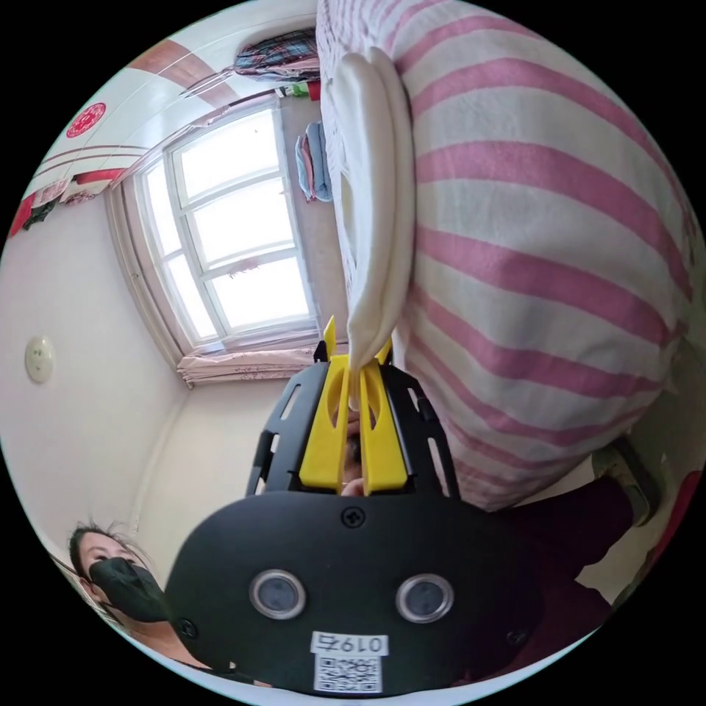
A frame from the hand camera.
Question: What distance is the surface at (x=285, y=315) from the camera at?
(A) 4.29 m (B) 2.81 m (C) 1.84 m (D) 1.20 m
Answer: (B) 2.81 m

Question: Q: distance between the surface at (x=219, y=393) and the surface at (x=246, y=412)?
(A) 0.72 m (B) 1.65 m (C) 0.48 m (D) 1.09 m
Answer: (A) 0.72 m

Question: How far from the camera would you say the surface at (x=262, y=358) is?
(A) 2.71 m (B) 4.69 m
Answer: (A) 2.71 m

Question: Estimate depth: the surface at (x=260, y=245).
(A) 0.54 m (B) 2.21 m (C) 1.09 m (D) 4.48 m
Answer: (B) 2.21 m

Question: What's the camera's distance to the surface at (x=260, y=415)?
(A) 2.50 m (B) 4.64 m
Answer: (A) 2.50 m

